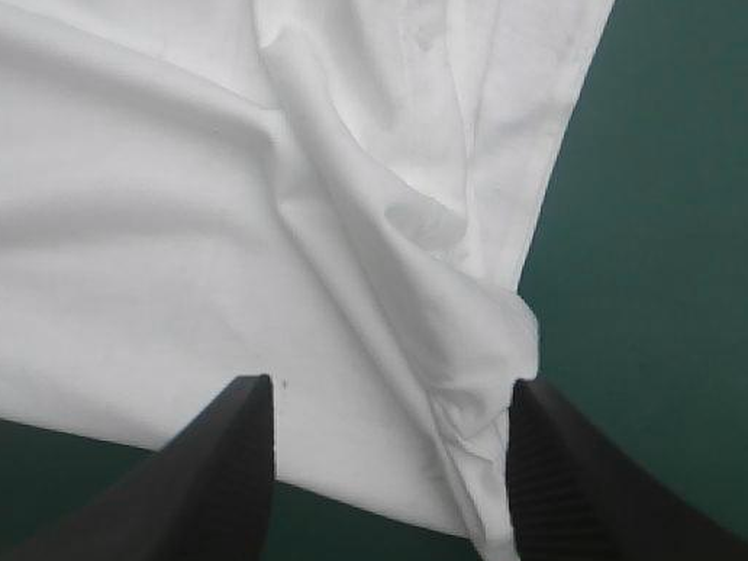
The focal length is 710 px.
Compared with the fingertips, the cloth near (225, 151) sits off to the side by 2.5 inches left.
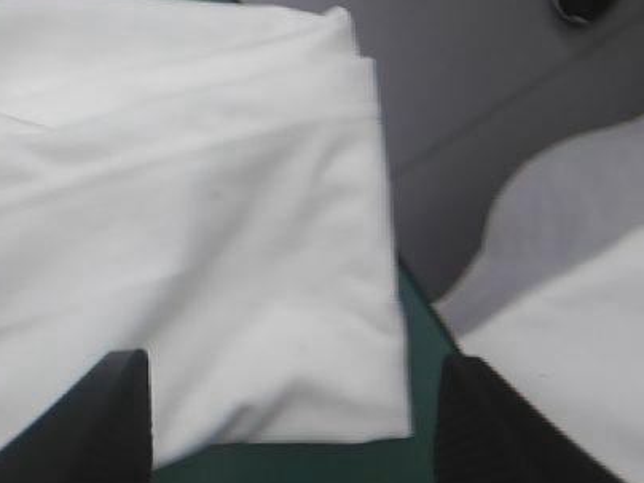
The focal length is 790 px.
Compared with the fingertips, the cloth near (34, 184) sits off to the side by 3.7 inches left.
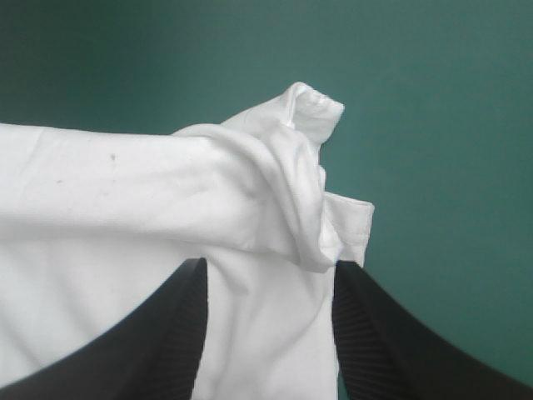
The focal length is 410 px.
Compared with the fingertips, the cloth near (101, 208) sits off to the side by 3.6 inches left.
